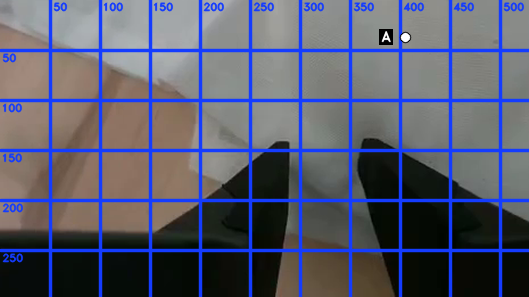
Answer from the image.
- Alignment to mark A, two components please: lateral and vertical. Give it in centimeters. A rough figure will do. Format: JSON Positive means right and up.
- {"right_cm": 2, "up_cm": 3}
